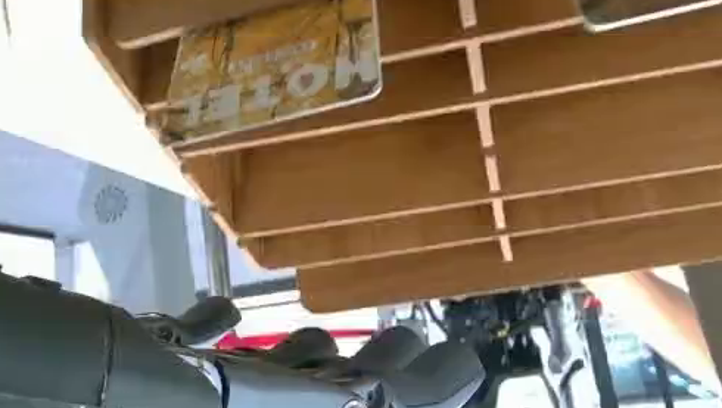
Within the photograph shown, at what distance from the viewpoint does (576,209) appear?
0.254 metres

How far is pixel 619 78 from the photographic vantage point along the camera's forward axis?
192 millimetres

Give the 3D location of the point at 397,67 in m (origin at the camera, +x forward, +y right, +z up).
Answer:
(0.208, 0.011, 0.045)

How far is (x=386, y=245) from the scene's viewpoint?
10.51 inches

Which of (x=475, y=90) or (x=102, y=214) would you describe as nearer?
(x=475, y=90)

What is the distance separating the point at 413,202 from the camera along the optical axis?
0.243 m

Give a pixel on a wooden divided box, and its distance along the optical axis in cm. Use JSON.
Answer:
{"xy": [512, 142], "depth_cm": 24.2}

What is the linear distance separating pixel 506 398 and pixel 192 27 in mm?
2076

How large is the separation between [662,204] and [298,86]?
164mm

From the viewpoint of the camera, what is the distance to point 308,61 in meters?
0.151

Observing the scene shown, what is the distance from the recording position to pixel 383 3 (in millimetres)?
188

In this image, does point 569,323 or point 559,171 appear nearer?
point 559,171

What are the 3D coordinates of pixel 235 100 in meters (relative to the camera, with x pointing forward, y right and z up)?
(0.151, -0.030, 0.025)

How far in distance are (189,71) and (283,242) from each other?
0.126 m

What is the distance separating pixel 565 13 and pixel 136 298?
1.438 metres

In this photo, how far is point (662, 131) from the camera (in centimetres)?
23.3

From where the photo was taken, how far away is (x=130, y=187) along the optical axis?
59.32 inches

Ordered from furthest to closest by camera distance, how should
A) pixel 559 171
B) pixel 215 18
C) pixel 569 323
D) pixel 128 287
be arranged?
pixel 569 323 → pixel 128 287 → pixel 559 171 → pixel 215 18
